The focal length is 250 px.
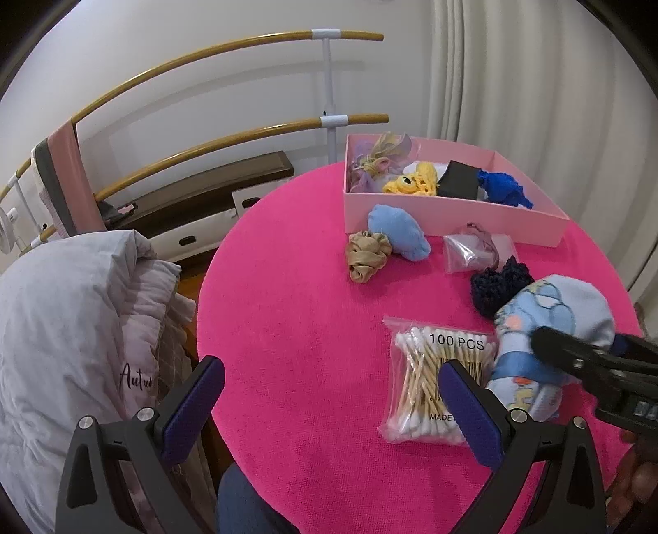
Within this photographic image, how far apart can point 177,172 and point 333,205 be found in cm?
128.5

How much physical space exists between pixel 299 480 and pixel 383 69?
169.9cm

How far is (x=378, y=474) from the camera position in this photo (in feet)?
0.396

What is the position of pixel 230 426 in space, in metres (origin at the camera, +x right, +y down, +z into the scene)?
(-0.061, 0.094, 0.148)

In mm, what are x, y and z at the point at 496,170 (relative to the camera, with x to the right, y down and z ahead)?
(315, -208, 368)

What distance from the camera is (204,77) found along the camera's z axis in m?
0.870

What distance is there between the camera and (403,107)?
130.7 centimetres

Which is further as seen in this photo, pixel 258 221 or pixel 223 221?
pixel 223 221

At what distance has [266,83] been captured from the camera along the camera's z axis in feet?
3.313

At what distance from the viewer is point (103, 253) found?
0.359m

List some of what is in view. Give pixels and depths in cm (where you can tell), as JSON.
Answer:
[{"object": "grey duvet", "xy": [62, 329]}, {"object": "tan scrunchie", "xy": [368, 255], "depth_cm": 20.4}, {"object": "yellow knit toy", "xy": [411, 185], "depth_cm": 26.0}, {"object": "small clear bag", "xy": [473, 251]}, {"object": "black case", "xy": [459, 185], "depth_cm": 28.4}, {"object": "blue sock ball", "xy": [399, 232], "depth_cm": 20.4}]

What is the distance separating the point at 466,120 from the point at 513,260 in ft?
4.271

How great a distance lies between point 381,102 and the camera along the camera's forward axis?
4.143 ft

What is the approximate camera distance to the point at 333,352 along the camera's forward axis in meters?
0.179

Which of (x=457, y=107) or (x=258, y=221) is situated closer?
(x=258, y=221)

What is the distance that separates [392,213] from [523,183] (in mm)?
291

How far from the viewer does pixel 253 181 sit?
1.075m

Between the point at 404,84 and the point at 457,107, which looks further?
the point at 404,84
